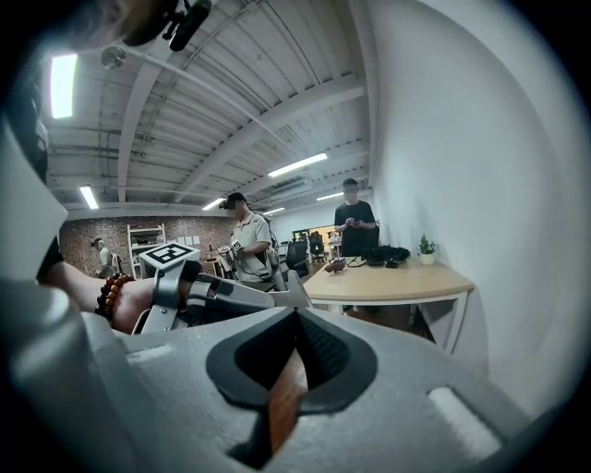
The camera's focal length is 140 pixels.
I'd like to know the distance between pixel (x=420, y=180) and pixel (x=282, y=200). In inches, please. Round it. About 176 in, straight-line.
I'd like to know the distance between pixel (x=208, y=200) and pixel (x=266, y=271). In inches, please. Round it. About 178 in, straight-line.
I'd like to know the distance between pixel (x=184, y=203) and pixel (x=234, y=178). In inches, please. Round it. About 77 in, straight-line.
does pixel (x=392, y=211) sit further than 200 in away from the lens No.
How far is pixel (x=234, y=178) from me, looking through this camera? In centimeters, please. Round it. It's about 369 cm away.
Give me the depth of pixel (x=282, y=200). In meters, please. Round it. Its depth is about 5.03 m.
